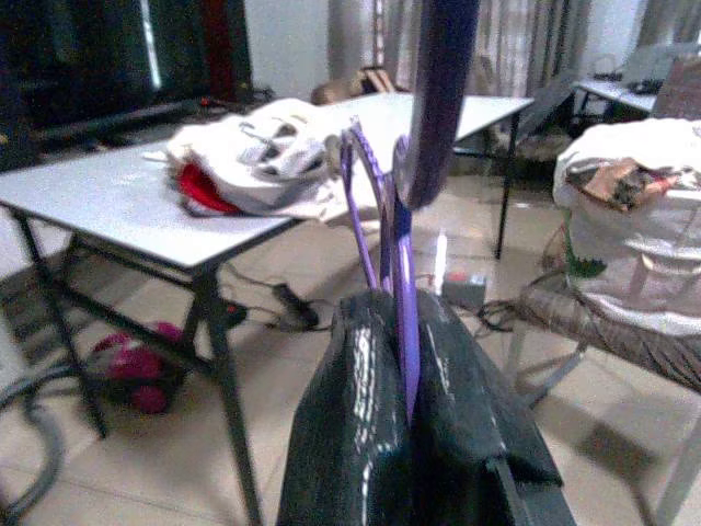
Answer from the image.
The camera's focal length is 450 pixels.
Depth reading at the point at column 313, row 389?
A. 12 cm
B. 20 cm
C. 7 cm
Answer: C
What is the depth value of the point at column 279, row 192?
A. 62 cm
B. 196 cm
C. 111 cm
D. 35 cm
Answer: A
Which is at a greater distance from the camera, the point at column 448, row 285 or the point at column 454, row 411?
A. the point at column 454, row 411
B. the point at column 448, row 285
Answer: B
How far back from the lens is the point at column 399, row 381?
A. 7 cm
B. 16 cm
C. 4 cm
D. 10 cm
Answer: A
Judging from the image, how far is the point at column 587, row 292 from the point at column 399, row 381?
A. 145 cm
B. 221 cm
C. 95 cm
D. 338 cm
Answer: C
